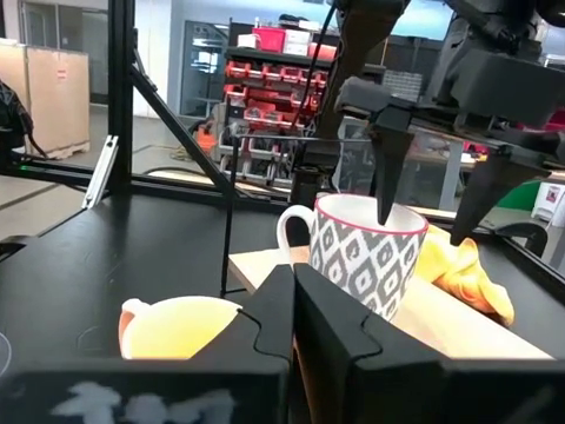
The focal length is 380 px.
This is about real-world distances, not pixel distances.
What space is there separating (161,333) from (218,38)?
4.574 metres

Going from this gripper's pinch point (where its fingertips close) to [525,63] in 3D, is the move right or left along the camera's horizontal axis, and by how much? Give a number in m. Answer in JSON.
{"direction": "right", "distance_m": 0.134}

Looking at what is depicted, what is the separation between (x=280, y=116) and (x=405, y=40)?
2412mm

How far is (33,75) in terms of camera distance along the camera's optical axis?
3139 mm

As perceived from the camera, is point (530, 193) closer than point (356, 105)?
No

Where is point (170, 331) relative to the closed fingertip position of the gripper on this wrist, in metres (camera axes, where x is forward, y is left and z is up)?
(0.132, 0.075, -0.058)

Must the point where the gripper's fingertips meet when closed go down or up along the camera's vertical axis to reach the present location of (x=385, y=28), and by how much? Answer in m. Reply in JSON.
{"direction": "up", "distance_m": 0.265}

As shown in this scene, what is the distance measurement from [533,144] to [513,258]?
1.474ft

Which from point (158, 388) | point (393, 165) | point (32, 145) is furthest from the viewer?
point (32, 145)

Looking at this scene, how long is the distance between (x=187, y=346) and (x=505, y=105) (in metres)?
0.249

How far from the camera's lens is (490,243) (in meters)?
0.730

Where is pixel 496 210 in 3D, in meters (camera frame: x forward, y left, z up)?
(3.873, -2.075, 0.016)

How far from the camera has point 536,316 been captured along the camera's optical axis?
497 mm

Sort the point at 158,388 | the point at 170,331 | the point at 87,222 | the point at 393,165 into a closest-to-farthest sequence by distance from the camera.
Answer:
1. the point at 158,388
2. the point at 170,331
3. the point at 393,165
4. the point at 87,222

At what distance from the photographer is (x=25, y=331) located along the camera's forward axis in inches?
12.74

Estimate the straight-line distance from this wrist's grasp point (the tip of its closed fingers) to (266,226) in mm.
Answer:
545

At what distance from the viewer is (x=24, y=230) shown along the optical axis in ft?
7.533

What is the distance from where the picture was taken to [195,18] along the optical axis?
423.4 cm

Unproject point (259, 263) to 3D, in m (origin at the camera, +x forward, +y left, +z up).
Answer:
(0.416, 0.026, -0.056)

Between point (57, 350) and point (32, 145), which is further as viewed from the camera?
point (32, 145)

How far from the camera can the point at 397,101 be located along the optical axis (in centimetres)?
28.4

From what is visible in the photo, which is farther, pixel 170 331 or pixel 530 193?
pixel 530 193

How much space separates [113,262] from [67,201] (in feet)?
9.231

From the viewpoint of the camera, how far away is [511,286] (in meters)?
0.568

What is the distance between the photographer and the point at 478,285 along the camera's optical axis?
491 mm

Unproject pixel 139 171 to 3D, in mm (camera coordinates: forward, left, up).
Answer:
(3324, 1284, 363)

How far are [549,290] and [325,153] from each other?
39.0 centimetres
